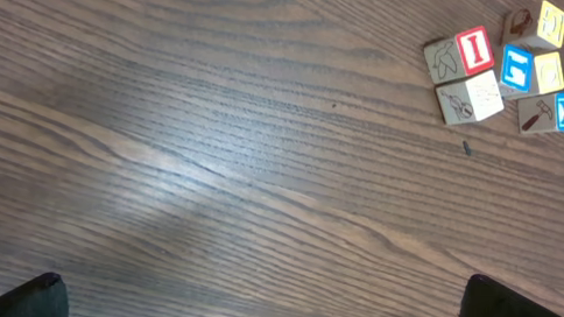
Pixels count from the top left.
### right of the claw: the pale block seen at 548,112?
yes

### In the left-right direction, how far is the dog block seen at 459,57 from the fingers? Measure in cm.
The sideways correction needed to align the end effector with the dog block seen at 459,57 is 14.2 cm right.

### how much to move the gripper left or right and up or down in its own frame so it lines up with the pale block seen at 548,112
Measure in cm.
In the gripper frame, pointing the fingers straight at the pale block seen at 548,112 calls for a shift of 23.5 cm right and 2.5 cm down.

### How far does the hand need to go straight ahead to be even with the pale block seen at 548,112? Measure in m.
The pale block seen at 548,112 lies ahead of the gripper tips, along the gripper axis, by 0.219 m.

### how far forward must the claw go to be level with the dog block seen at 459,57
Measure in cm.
The remaining forward travel before the fingers are even with the dog block seen at 459,57 is 19.9 cm.

